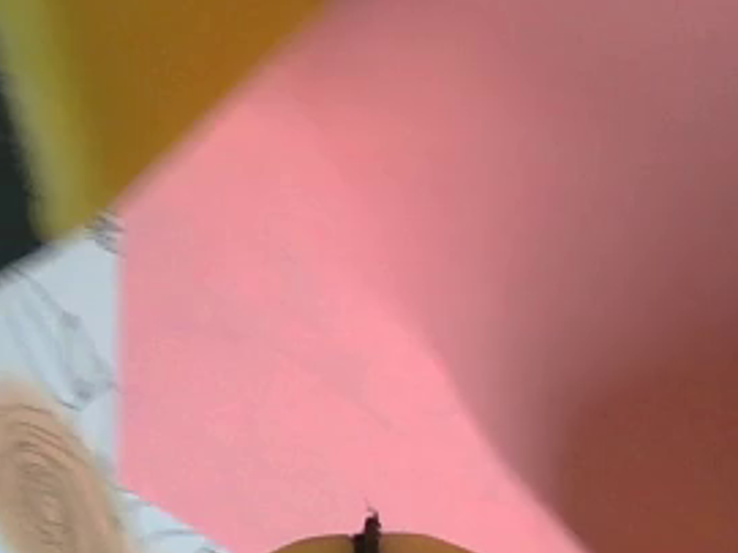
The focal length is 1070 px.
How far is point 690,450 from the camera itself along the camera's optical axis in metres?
0.101

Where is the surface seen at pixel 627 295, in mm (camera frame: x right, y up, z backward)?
(24, -2, -100)

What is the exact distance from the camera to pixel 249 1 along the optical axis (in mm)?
93

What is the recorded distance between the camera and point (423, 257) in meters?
0.113

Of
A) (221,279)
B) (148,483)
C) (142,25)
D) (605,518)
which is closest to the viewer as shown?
(142,25)

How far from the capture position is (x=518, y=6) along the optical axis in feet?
0.317

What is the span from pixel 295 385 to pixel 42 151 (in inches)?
2.24

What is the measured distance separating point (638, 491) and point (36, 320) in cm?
9.6

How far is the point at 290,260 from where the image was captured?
12.5cm

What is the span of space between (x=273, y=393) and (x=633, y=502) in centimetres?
4.7

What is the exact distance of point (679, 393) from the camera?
100 mm

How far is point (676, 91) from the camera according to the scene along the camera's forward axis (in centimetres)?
9.0

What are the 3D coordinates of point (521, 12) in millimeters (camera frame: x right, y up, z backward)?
(14, 24, -97)

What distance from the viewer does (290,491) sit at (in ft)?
0.453

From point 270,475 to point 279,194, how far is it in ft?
0.127

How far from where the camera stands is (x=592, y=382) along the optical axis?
105mm

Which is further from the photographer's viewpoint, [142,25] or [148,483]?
[148,483]

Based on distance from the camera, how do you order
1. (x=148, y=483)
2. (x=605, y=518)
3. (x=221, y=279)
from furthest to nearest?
(x=148, y=483), (x=221, y=279), (x=605, y=518)

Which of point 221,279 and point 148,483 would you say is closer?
point 221,279

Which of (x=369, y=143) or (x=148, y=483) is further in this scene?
(x=148, y=483)

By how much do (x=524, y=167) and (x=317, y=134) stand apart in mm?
25

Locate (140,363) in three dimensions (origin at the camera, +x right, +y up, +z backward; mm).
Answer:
(-32, -12, -149)

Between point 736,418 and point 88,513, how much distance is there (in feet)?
0.356
